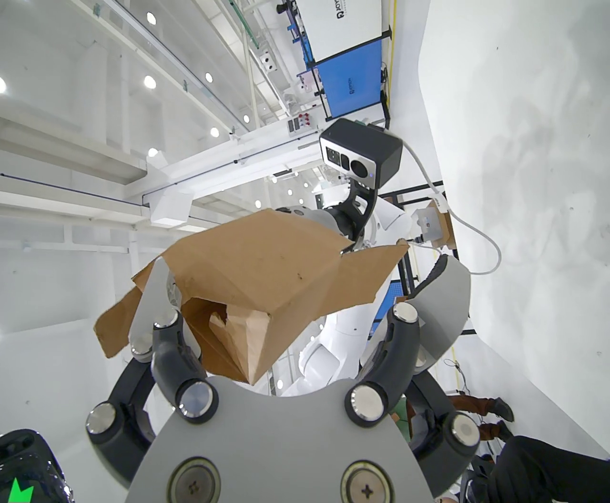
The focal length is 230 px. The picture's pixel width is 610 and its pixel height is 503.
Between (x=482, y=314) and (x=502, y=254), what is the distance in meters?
0.162

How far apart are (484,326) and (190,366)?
0.520m

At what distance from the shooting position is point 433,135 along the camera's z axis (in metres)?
0.461

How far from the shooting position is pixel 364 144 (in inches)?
6.88

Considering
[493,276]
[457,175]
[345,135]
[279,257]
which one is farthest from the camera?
[457,175]

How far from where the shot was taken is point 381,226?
0.997ft

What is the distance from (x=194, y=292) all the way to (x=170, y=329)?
0.149 feet

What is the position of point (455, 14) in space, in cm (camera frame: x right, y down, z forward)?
(21.8, -30.6, 26.2)

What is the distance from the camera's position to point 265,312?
11.3 centimetres

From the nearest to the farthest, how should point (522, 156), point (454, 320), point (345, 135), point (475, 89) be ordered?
point (454, 320) < point (345, 135) < point (522, 156) < point (475, 89)

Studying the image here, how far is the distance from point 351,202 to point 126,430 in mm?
252

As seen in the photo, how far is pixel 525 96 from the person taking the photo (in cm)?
19.2

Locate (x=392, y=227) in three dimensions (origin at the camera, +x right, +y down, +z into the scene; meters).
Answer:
(0.140, -0.027, 0.314)

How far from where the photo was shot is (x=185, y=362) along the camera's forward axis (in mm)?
72

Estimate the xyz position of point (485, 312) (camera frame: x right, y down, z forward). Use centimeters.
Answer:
(34.8, 11.6, 38.8)

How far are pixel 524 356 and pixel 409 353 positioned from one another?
365 mm

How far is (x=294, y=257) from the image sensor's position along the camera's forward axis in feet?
0.475

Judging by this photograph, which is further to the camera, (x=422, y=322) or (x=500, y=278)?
(x=500, y=278)

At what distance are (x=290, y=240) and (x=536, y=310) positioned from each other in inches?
12.29

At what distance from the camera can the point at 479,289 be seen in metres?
0.395

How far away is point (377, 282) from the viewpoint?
0.185 m

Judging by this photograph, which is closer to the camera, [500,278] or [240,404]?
[240,404]

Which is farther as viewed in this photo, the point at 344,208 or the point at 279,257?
the point at 344,208
